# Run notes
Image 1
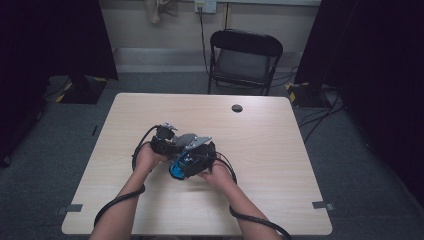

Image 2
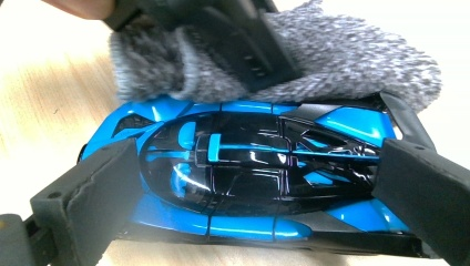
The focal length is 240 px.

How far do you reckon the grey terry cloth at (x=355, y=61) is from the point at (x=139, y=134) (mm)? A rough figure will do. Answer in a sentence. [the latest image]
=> That's roughly 99 millimetres.
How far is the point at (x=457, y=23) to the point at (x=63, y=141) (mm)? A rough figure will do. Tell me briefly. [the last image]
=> Best guess: 281 millimetres.
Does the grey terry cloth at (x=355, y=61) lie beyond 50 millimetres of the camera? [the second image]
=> yes
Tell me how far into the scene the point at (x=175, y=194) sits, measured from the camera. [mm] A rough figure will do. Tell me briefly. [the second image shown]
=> Maybe 92 millimetres.
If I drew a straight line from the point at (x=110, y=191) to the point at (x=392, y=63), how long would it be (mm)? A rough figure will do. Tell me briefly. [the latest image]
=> approx 121 millimetres
